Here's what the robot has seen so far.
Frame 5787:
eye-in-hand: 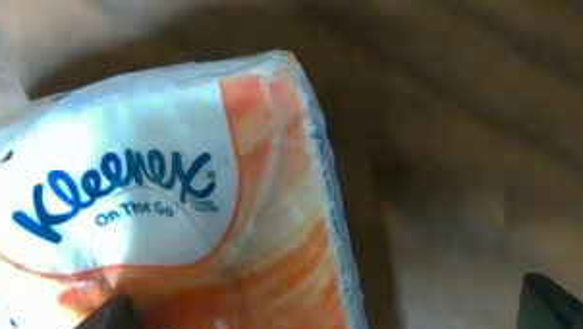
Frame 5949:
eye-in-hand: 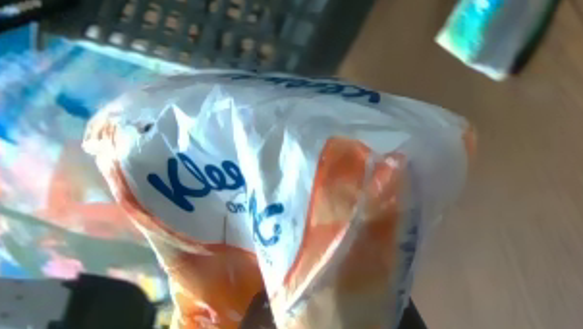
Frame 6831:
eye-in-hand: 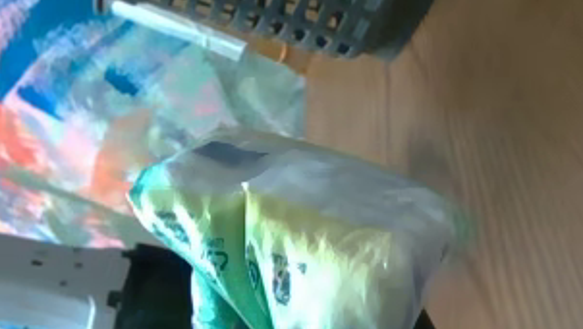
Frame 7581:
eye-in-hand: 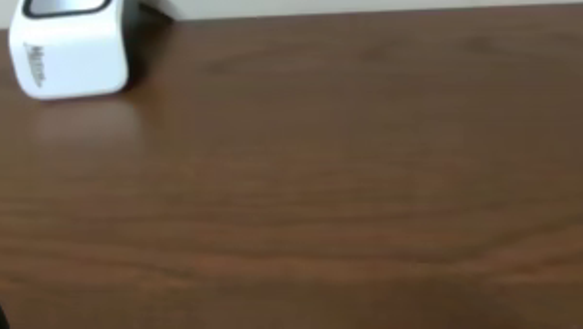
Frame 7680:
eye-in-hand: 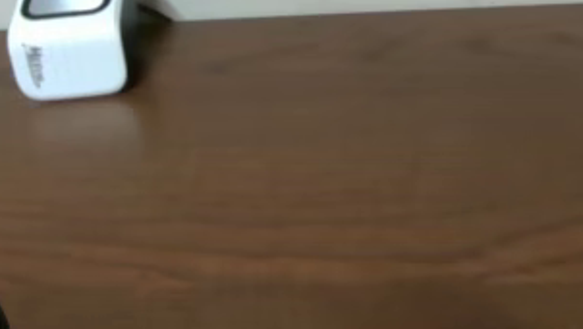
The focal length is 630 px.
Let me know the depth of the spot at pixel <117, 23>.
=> 48.3cm.
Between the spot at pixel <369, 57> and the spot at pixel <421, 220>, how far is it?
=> 20.6cm.
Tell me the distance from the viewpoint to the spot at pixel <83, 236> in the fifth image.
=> 37.5cm.
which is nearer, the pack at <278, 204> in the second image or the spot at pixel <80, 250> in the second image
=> The pack at <278, 204> in the second image.
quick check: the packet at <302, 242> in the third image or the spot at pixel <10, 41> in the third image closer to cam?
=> The packet at <302, 242> in the third image.
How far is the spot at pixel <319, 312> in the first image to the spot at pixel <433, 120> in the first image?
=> 3.8cm.
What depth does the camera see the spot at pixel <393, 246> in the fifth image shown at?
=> 34.5cm.
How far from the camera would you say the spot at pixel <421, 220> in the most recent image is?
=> 36.0cm.
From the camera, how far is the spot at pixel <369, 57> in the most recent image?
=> 52.5cm.
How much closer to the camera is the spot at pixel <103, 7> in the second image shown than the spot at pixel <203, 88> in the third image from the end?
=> 50.4cm.
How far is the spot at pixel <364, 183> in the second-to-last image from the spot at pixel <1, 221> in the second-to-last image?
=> 22.5cm.
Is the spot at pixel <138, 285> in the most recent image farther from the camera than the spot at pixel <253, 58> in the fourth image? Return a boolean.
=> False
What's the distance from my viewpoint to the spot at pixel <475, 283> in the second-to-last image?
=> 31.8cm.
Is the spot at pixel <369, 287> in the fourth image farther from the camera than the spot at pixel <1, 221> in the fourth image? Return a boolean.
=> False
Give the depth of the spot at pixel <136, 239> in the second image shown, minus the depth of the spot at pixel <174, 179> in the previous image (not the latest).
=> 85.5cm.
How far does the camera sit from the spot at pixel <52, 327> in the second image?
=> 51.7cm.
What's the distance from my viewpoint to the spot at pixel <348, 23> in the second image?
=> 59.2cm.
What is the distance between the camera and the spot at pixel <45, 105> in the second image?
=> 107.5cm.
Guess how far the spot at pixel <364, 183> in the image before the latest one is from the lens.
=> 39.2cm.
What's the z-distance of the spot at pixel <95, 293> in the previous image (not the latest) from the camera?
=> 33.8cm.
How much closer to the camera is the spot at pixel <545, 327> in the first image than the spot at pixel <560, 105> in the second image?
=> 19.8cm.
